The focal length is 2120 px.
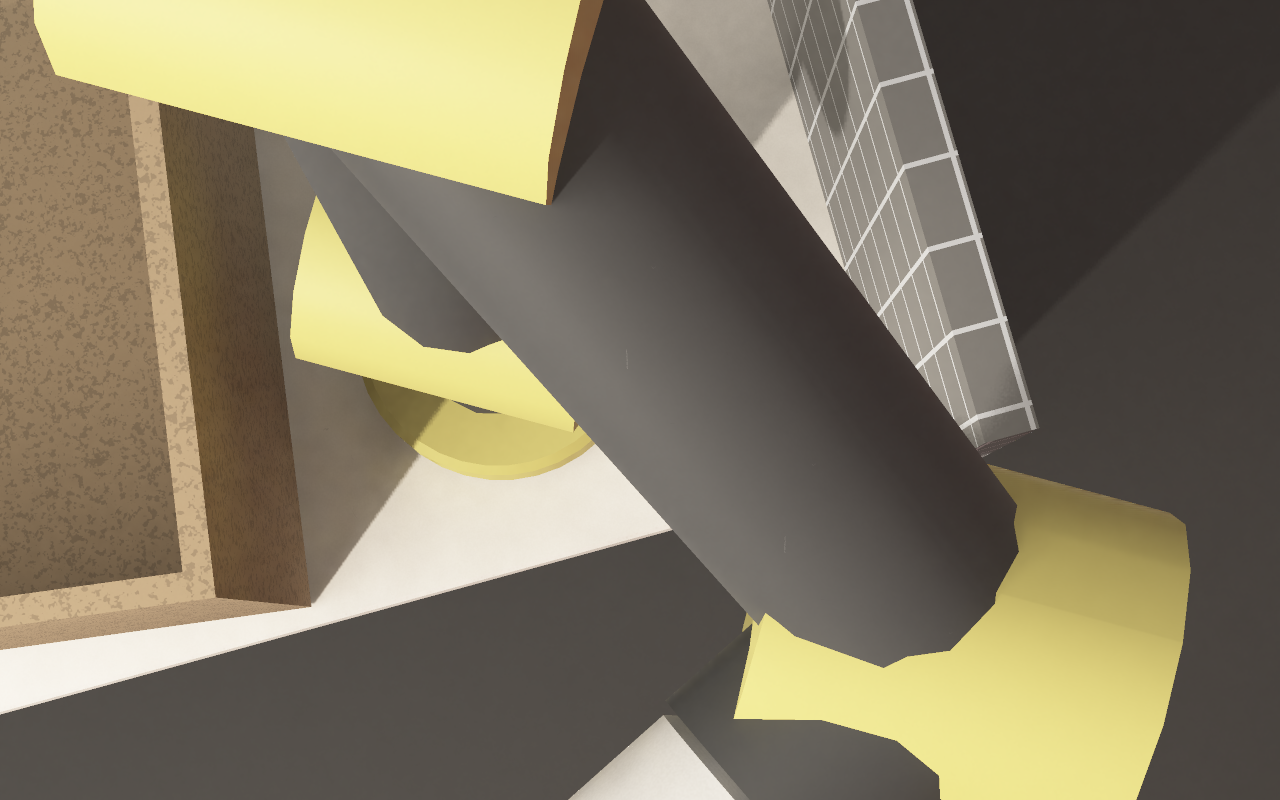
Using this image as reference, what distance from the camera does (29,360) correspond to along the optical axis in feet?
3.145

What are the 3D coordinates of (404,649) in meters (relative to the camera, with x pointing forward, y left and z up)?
(1.777, 0.197, -0.209)

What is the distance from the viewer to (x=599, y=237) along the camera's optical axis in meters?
0.449

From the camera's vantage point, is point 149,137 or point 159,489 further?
point 159,489

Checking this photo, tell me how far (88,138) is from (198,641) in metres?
0.235

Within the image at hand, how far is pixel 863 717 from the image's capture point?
21.35 inches

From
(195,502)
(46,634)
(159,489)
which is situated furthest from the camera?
(159,489)

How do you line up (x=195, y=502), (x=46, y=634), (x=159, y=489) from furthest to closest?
(x=159, y=489) > (x=46, y=634) > (x=195, y=502)

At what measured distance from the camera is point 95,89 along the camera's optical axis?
97.3cm

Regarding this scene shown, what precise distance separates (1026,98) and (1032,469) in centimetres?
32.1

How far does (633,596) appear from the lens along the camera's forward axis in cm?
178.3

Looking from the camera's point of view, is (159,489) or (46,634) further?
(159,489)

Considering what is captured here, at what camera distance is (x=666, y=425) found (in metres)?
0.483

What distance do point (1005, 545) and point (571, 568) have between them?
4.127ft

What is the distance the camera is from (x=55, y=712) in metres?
1.770

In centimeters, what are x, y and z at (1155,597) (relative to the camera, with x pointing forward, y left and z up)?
(54.3, -13.2, -5.1)

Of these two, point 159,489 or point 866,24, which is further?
point 159,489

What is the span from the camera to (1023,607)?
1.764 feet

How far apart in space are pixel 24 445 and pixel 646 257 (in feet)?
1.883

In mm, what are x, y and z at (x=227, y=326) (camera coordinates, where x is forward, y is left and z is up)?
(830, 161, 29)

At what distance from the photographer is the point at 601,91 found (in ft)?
1.433

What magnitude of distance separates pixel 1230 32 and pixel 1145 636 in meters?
1.409

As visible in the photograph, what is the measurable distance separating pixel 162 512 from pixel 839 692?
1.604ft
